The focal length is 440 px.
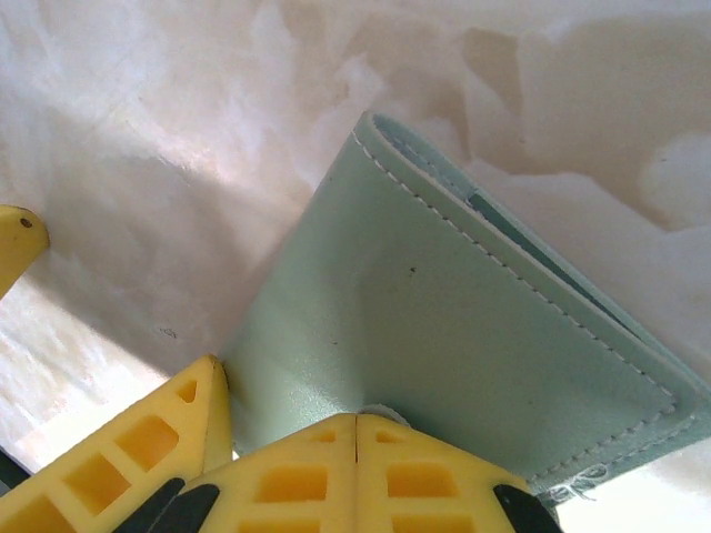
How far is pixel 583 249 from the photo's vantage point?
77 millimetres

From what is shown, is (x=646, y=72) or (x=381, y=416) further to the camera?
(x=381, y=416)

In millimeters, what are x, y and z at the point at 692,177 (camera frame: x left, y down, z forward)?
(-51, -14, 66)

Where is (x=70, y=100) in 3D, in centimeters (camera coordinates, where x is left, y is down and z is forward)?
(7.9, -4.7, 12.0)

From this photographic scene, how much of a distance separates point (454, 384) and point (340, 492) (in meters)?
0.03

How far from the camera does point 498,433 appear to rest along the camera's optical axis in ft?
0.27

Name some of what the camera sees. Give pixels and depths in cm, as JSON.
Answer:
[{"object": "green wallet", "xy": [444, 322], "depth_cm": 7.9}]

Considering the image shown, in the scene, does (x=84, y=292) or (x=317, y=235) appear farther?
(x=84, y=292)

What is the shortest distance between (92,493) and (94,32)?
106mm

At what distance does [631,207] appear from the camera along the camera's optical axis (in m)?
0.07

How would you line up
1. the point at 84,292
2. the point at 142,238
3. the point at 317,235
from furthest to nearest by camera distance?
1. the point at 84,292
2. the point at 142,238
3. the point at 317,235

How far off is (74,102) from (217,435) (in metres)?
0.10

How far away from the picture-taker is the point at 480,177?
0.08 metres

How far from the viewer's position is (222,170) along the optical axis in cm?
10.6

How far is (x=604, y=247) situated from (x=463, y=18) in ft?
0.15

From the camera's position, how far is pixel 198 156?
0.352 feet

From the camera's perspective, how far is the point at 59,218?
0.14 meters

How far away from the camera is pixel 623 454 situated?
7.4cm
